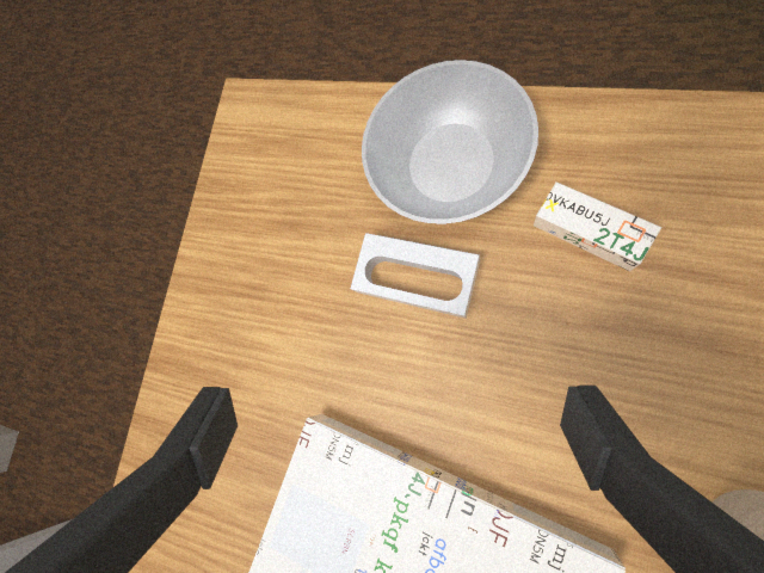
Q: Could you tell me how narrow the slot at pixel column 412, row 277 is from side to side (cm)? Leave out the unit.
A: 2.1
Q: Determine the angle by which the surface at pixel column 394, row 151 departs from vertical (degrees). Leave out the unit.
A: 44
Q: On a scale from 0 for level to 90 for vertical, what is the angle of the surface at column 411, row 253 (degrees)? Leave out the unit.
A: 0
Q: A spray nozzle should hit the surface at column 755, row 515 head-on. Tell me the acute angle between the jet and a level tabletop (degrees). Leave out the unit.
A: 7
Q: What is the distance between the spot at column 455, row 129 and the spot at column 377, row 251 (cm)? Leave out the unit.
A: 11.0
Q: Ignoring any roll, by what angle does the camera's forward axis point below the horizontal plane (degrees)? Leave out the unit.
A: 72
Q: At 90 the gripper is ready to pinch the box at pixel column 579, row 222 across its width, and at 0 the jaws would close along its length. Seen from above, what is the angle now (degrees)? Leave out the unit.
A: 33
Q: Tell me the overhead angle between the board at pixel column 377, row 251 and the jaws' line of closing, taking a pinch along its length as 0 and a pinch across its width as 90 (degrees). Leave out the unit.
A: 16
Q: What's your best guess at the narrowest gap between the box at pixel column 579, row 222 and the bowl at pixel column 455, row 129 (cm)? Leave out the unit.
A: 2.0
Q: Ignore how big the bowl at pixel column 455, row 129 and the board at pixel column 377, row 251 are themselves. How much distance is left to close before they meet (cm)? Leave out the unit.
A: 1.7
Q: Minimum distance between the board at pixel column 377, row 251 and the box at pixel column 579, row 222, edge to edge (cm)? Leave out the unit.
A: 4.3
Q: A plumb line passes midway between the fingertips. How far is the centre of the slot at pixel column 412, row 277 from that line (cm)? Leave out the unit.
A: 7.5
